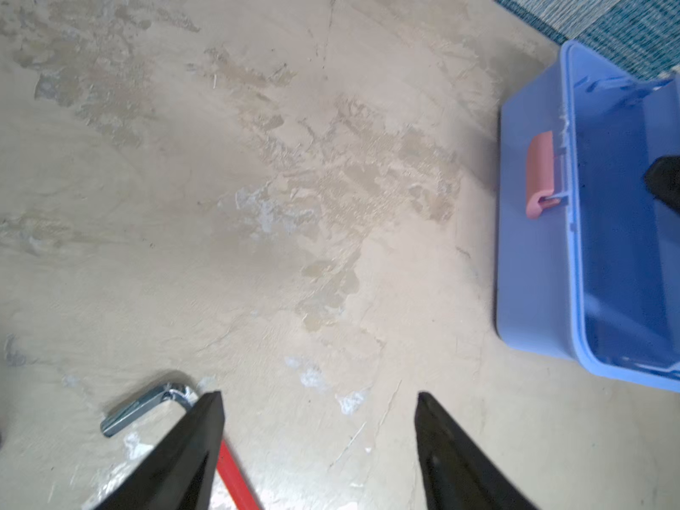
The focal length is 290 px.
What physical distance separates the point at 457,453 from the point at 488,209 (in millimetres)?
276

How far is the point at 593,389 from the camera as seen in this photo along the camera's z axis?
315 millimetres

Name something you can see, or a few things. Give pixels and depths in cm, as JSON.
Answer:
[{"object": "red-handled hex key", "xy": [236, 481], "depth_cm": 17.6}]

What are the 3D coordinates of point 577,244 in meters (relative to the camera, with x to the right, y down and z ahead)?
(0.171, -0.008, 0.223)

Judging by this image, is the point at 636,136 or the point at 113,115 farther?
the point at 636,136

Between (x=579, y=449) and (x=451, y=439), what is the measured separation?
12.65 inches

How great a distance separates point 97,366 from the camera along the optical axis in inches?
6.50

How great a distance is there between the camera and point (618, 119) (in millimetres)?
335

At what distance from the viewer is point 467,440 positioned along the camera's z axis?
74 millimetres

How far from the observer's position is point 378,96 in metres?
0.276

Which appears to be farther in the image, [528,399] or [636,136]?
[636,136]

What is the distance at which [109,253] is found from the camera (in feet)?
0.577

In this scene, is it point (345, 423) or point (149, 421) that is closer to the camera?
point (149, 421)

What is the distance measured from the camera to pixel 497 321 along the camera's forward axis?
0.899 ft

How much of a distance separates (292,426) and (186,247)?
139 mm

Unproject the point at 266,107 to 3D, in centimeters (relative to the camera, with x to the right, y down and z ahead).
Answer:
(-6.3, -11.6, 23.2)

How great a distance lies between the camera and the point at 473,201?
0.976 feet

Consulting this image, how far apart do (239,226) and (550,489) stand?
342 mm
